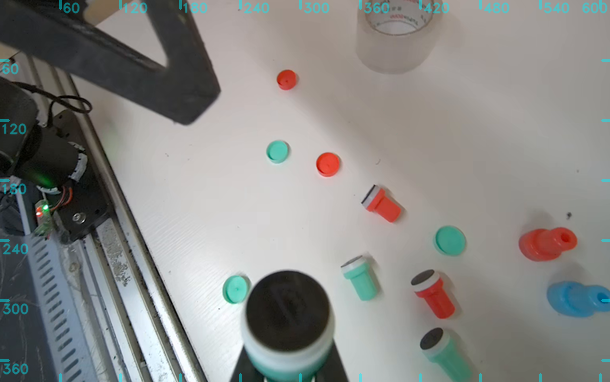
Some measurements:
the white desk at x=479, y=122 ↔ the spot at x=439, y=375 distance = 246 mm
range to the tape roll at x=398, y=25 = 367 mm
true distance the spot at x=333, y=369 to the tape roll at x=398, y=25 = 404 mm
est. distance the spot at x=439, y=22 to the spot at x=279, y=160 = 242 mm
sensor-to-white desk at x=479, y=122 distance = 314 mm
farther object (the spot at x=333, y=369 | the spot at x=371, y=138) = the spot at x=371, y=138
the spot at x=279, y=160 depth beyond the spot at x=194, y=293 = 43 mm
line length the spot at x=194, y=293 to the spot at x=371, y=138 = 259 mm
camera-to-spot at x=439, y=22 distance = 326 mm
